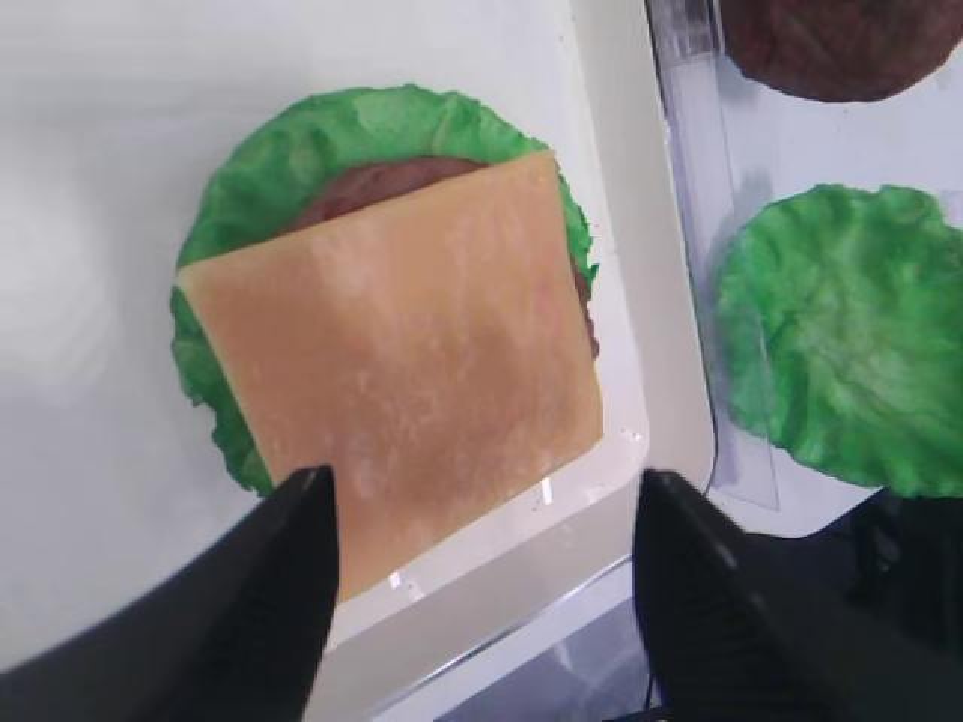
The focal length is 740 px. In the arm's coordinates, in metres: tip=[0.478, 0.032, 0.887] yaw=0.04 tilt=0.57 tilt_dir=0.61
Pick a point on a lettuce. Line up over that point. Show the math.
Lettuce: at (241, 194)
Spot straight below the gripper: (377, 437)
Gap right in the picture ≈ -0.023 m
Gap up in the picture ≈ 0.056 m
Picture right, in the arm's axes = (cos(yaw), sin(yaw)) = (cos(0.04), sin(0.04)) = (0.999, 0.040)
Picture up, in the arm's axes = (-sin(yaw), cos(yaw)) = (-0.040, 0.999)
Move = gap right × picture right + gap up × picture up = -0.023 × (0.999, 0.040) + 0.056 × (-0.040, 0.999) = (-0.025, 0.055) m
Goal = tip + move = (0.478, 0.032) + (-0.025, 0.055) = (0.453, 0.087) m
Distance to move = √((-0.025)² + 0.055²) = 0.060 m
Lined up to begin with (within 0.02 m)? 0.060 ≥ 0.02, so no
